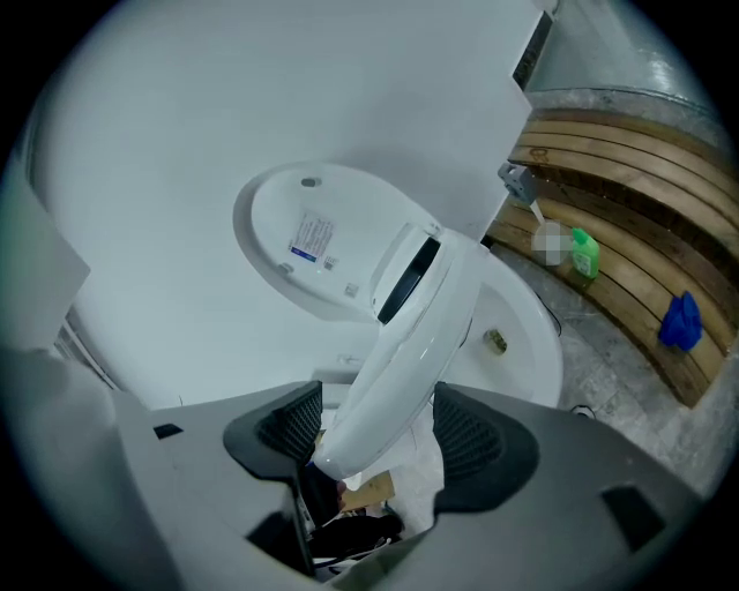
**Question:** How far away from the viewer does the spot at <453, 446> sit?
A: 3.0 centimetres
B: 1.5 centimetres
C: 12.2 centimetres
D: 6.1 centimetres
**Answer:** D

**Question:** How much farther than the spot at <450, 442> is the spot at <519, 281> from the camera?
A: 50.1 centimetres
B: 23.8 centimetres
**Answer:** B

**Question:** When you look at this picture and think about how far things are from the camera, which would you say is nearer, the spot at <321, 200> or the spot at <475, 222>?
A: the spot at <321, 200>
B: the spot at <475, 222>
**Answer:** A

